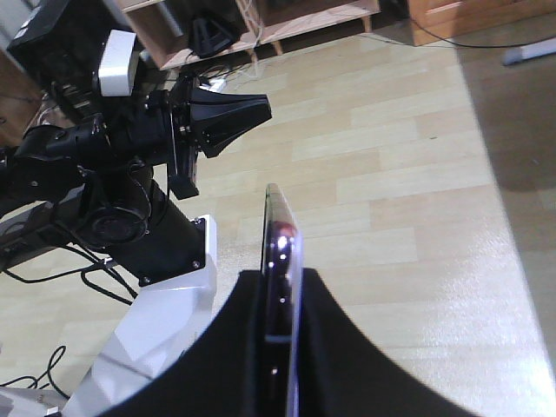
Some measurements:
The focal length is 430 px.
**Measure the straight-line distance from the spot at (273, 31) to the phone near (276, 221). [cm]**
approx 225.5 cm

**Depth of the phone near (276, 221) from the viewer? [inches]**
The depth is 4.4 in.

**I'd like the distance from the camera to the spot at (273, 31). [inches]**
86.8 in or so.

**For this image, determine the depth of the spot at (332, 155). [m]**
It's about 1.680 m away.

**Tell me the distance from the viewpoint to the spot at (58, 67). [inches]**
The depth is 80.1 in.

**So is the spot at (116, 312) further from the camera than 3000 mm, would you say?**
no

